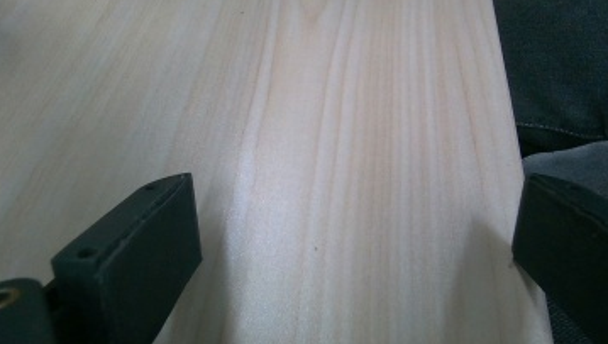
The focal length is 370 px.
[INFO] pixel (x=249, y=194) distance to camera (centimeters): 10.9
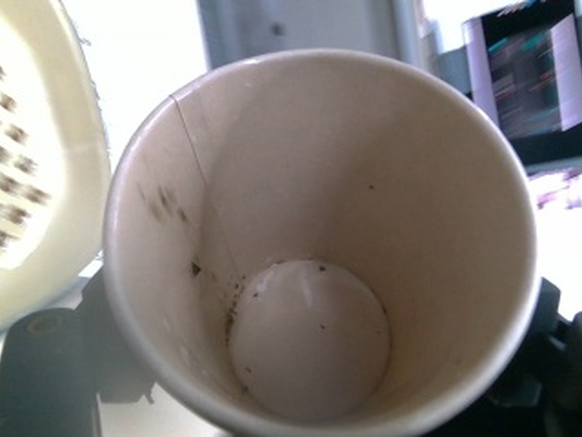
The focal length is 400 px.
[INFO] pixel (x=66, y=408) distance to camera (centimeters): 4.9
